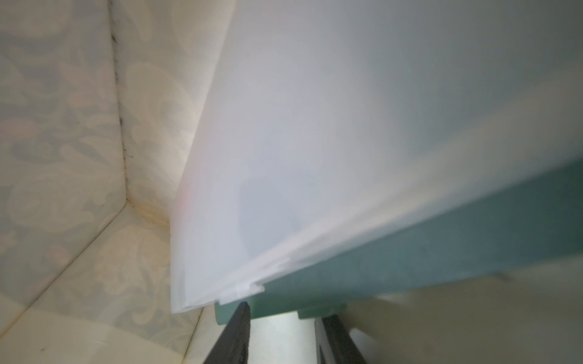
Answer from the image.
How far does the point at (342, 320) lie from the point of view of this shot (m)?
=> 0.090m.
